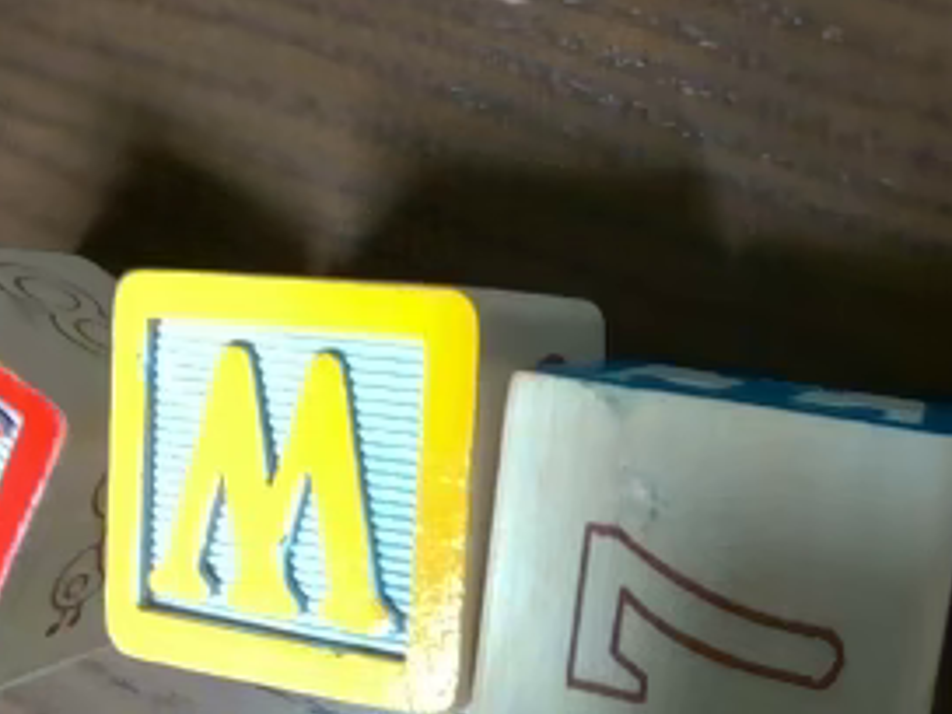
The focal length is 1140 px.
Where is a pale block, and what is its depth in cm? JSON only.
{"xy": [729, 505], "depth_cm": 7.1}
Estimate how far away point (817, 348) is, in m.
0.096
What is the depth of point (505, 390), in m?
0.079
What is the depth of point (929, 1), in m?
0.091
